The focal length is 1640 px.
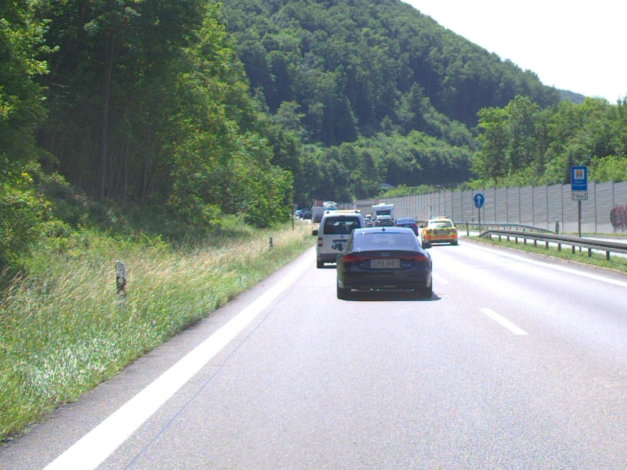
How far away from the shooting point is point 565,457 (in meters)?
10.6

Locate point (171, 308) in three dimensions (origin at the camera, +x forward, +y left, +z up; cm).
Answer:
(2147, 185, -96)

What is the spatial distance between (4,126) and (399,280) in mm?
8025

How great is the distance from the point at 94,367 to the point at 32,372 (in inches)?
109

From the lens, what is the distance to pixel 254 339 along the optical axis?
21319 mm

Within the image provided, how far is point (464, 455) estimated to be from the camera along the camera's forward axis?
35.4 feet

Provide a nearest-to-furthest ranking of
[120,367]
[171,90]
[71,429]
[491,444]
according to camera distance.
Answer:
[491,444], [71,429], [120,367], [171,90]

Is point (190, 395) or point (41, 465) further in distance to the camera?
point (190, 395)

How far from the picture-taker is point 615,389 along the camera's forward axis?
1496cm

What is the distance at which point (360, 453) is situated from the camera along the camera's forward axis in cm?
1081

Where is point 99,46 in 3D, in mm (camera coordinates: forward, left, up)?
(79896, 10343, 9053)

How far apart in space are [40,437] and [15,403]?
300 millimetres

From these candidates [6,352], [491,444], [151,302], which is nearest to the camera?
[491,444]

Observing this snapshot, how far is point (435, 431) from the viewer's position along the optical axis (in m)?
11.8

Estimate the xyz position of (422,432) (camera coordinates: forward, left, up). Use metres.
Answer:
(11.82, -0.78, -1.42)

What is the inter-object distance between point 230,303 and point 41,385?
16.5 metres

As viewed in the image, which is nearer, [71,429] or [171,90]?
[71,429]

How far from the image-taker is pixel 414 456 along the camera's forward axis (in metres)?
10.8

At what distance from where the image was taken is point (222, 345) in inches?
801

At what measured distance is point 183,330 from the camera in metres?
21.7

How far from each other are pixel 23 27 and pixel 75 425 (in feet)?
57.2

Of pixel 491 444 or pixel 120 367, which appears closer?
pixel 491 444

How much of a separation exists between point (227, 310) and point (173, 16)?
47.8m
